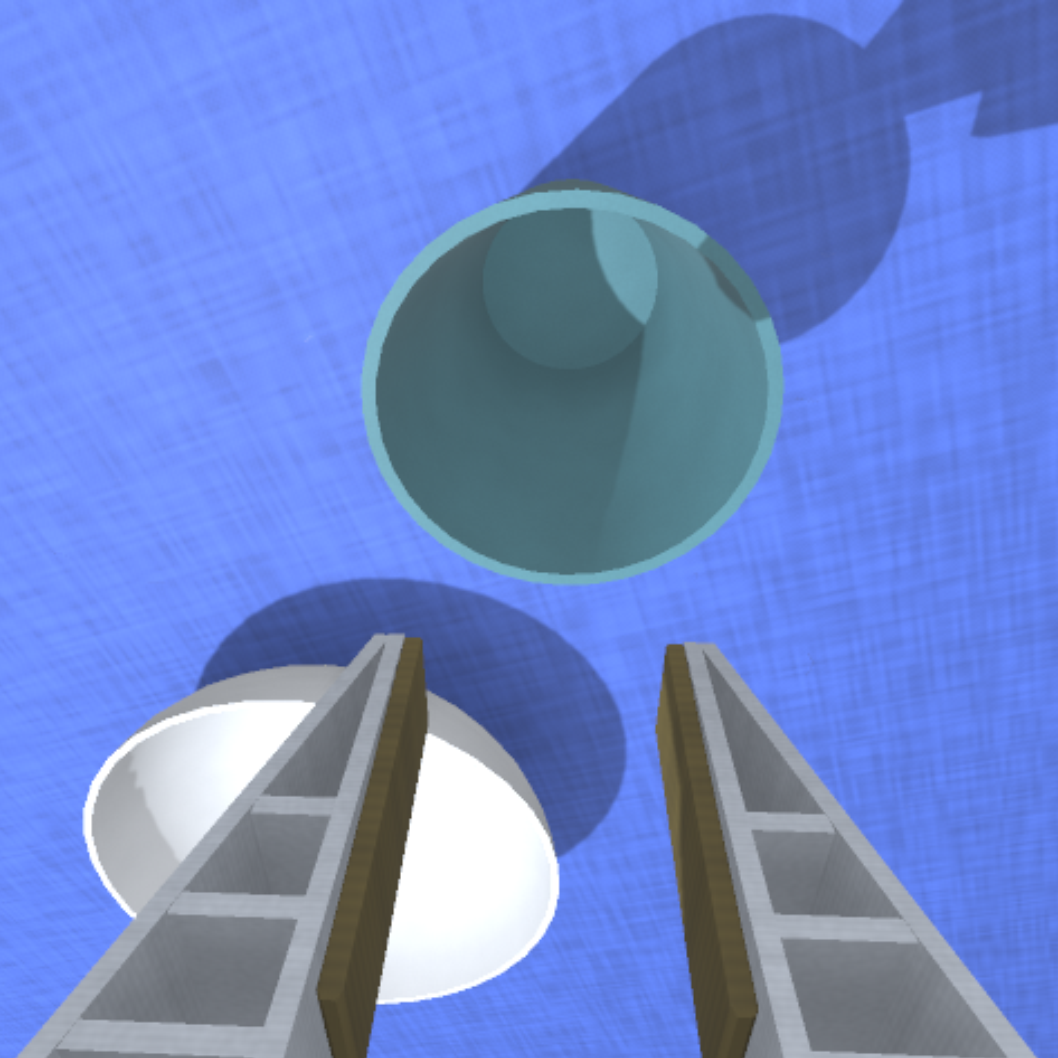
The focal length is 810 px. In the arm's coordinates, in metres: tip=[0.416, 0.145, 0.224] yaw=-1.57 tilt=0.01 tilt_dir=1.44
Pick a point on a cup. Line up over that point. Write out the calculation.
Cup: at (571, 385)
Where the gripper would land: (560, 278)
Error right in the image: about 0.005 m
Error up in the image: about -0.030 m
Image right, in the arm's axes = (cos(yaw), sin(yaw)) = (cos(-1.57), sin(-1.57)) = (0.001, -1.000)
Image up, in the arm's axes = (-sin(yaw), cos(yaw)) = (1.000, 0.001)
Move = error right * image right + error up * image up = 0.005 * (0.001, -1.000) + (-0.030) * (1.000, 0.001) = (-0.030, -0.005) m
Goal = tip + move = (0.416, 0.145) + (-0.030, -0.005) = (0.386, 0.140) m
Distance to move = sqrt((-0.030)^2 + (-0.005)^2) = 0.030 m
Lined up already (within 0.02 m)? 0.030 >= 0.02, so no
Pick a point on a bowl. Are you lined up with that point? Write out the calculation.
Bowl: at (455, 848)
Where the gripper would land: (560, 278)
Error right in the image: about -0.041 m
Error up in the image: about -0.262 m
Image right, in the arm's axes = (cos(yaw), sin(yaw)) = (cos(-1.57), sin(-1.57)) = (0.001, -1.000)
Image up, in the arm's axes = (-sin(yaw), cos(yaw)) = (1.000, 0.001)
Move = error right * image right + error up * image up = -0.041 * (0.001, -1.000) + (-0.262) * (1.000, 0.001) = (-0.262, 0.041) m
Goal = tip + move = (0.416, 0.145) + (-0.262, 0.041) = (0.154, 0.186) m
Distance to move = sqrt((-0.262)^2 + 0.041^2) = 0.265 m
Lined up (within 0.02 m)? 0.265 >= 0.02, so no
